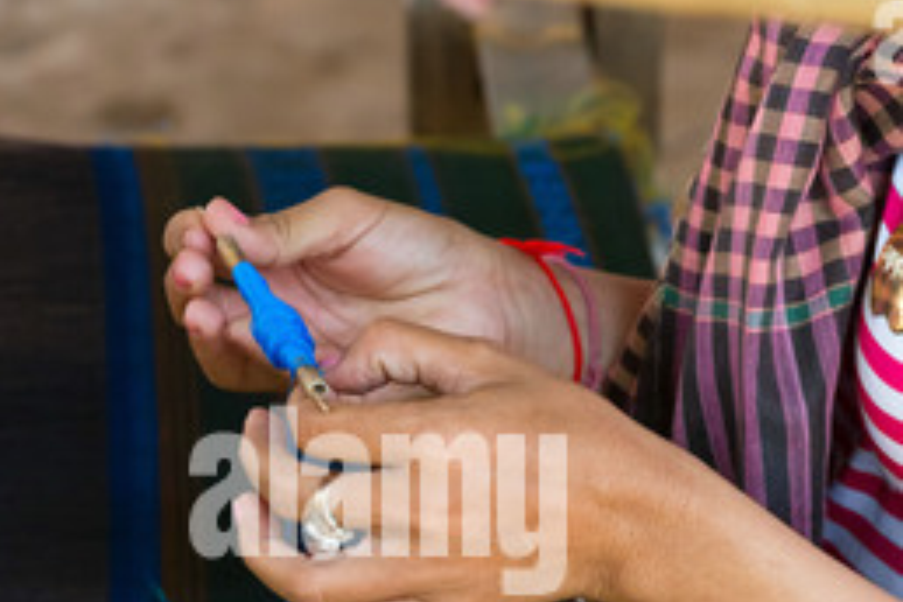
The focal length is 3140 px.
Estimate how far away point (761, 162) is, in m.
1.08
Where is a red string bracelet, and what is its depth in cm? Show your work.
Position in the image: (568, 313)
Endpoints: (540, 243), (579, 379)
Size in pixels = sqrt((579 - 540)^2 + (379 - 243)^2) = 141 px
Physical size ≈ 5.5 cm
Distance from the camera = focal length * physical size / size in pixels = 3140 * 5.5 / 141 = 122.5 cm
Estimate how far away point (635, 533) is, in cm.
99.9
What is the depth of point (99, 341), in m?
1.42
